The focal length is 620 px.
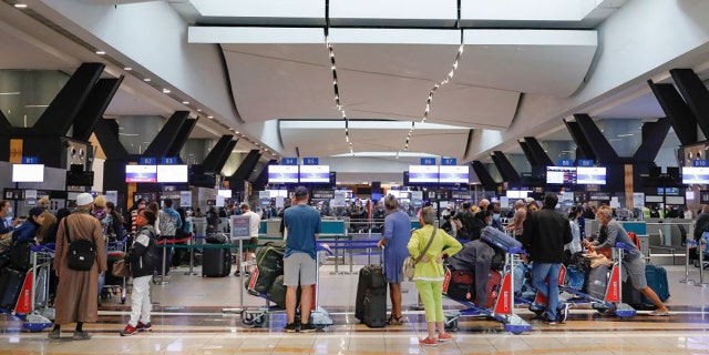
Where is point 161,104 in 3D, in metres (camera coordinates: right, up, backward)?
(-6.08, 2.28, -19.41)

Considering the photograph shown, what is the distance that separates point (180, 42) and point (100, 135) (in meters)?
8.11

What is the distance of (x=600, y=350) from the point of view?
6.38 m

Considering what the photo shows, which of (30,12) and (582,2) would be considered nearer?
(30,12)

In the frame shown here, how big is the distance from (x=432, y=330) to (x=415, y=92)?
15.2 m

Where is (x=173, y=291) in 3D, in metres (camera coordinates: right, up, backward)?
(-3.15, -1.98, -10.75)

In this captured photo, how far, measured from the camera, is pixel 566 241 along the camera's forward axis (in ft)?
25.4

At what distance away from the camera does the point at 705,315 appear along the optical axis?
8.50 meters

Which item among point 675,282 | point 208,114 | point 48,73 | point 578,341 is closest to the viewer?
point 578,341

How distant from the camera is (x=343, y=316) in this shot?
26.9 feet

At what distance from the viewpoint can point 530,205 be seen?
10688 mm

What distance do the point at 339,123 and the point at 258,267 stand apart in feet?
85.6

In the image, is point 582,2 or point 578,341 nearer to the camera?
point 578,341

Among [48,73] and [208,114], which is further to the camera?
[208,114]

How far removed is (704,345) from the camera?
661cm

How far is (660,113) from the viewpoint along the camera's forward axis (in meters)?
20.8

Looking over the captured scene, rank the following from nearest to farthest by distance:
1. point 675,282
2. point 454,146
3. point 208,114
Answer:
1. point 675,282
2. point 208,114
3. point 454,146

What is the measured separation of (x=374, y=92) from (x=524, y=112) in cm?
663

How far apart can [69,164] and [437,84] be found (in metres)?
11.1

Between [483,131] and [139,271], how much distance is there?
2973cm

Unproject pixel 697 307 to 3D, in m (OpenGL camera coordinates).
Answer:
(5.07, -1.93, -9.13)

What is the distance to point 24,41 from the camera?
11672 millimetres

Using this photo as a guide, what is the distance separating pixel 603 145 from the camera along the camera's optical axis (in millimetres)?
20641
